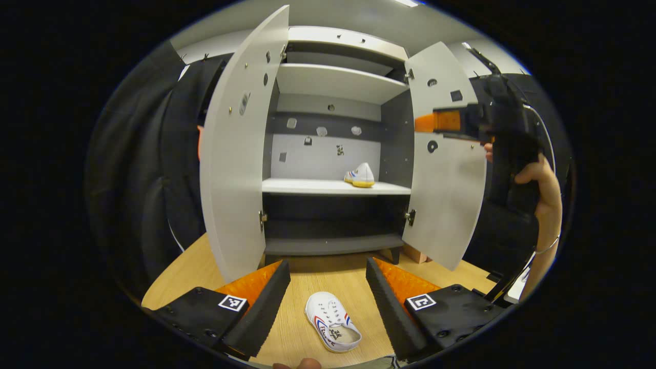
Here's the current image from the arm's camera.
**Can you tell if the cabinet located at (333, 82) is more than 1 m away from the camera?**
nope

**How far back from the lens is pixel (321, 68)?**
0.408 m

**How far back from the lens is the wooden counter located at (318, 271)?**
0.457 m

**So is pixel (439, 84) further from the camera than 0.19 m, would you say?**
yep

